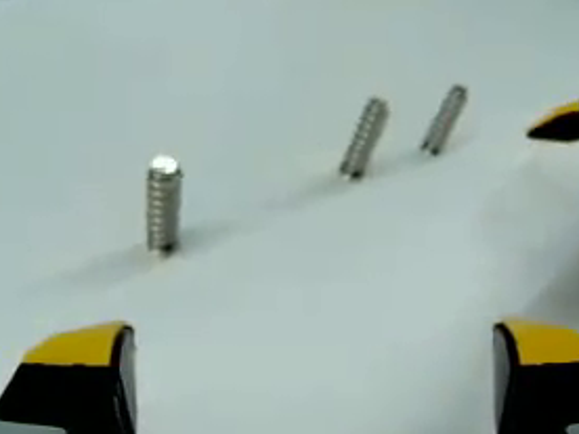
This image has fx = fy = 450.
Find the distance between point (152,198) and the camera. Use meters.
Point (152,198) appears at a camera distance of 0.19 meters.
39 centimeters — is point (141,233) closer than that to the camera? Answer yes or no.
Yes.
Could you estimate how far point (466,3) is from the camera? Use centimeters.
Point (466,3) lies at roughly 61 centimeters from the camera.
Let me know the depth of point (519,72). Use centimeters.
Point (519,72) lies at roughly 47 centimeters from the camera.
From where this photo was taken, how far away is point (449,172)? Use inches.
Point (449,172) appears at a camera distance of 12 inches.
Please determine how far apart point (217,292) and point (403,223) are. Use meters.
In the real scene, point (217,292) and point (403,223) are separated by 0.12 meters, point to point.
